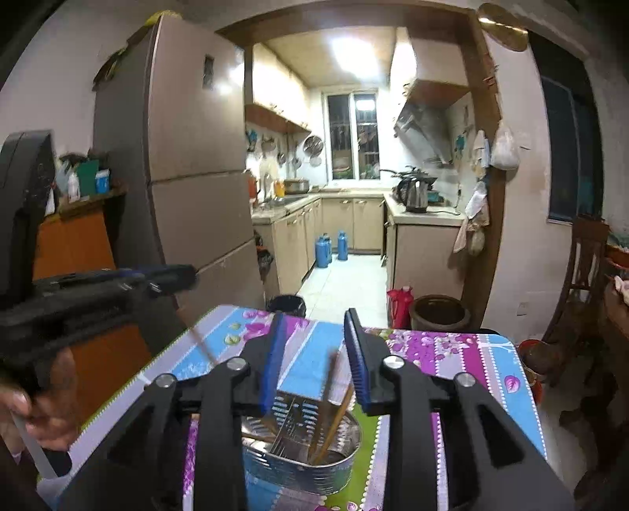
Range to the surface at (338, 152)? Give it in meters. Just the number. 3.208
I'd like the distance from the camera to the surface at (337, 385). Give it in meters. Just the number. 0.384
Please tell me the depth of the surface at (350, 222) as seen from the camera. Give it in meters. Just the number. 2.958
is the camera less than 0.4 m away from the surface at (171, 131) no
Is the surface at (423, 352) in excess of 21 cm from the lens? yes
